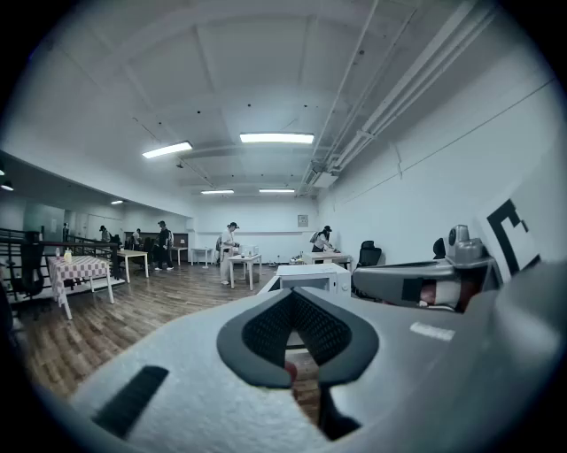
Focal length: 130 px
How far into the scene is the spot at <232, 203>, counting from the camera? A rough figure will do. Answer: 5.6 metres
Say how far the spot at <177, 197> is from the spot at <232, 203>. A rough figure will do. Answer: 2.2 metres
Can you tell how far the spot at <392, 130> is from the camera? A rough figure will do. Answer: 1.6 metres
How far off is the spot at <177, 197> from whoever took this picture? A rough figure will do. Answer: 4.2 metres
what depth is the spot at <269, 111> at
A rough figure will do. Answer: 2.2 metres
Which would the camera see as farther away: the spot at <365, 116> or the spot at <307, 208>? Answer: the spot at <307, 208>
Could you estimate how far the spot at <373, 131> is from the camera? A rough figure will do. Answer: 1.6 metres
